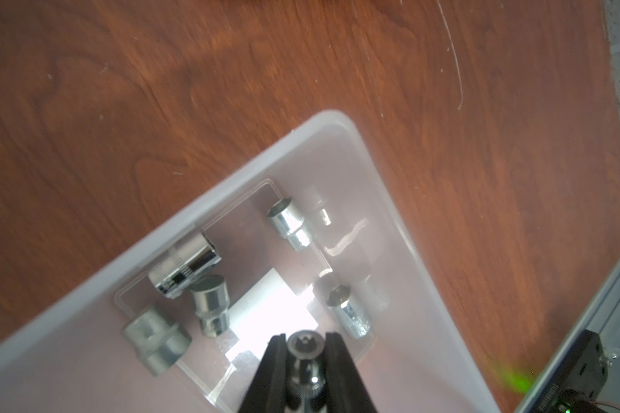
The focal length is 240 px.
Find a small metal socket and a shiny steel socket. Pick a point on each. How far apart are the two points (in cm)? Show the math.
Small metal socket: pixel (159, 339), depth ≈ 10.1 cm
Shiny steel socket: pixel (287, 219), depth ≈ 12.4 cm
Offset across the image ≈ 7.0 cm
Depth offset = 12.4 - 10.1 = 2.3 cm
Total distance = √(offset across the image² + depth offset²) = √(7.0² + 2.3²) = 7.4 cm
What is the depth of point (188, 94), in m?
0.114
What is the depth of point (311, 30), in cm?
13.5
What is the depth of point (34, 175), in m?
0.095
